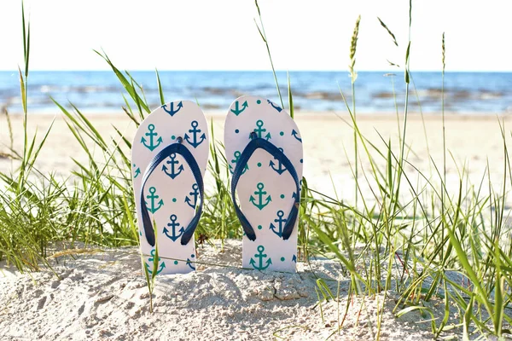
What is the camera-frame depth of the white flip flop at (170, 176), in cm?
149.8
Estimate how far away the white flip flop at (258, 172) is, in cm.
150.0
